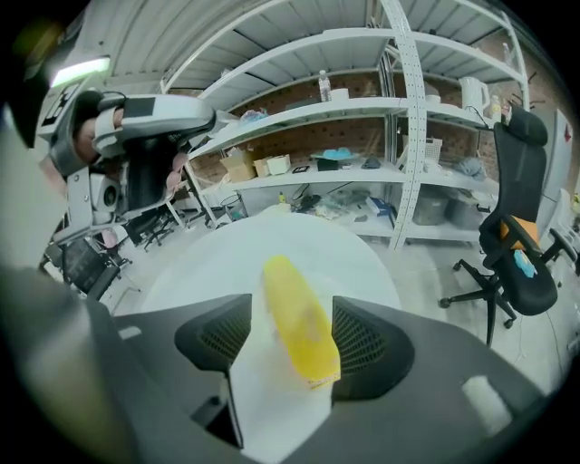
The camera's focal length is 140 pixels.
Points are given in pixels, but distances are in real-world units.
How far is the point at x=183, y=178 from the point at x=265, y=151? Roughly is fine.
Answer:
1.98 m.
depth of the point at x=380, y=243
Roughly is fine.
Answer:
1.00 m.
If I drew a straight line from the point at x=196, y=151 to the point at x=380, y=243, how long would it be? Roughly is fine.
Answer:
1.84 m.
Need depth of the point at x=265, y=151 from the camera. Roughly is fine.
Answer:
1.46 m.
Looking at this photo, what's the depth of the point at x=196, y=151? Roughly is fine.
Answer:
1.04 m.
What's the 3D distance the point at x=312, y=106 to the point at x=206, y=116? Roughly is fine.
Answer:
0.79 m.
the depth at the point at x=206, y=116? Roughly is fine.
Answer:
0.08 m.
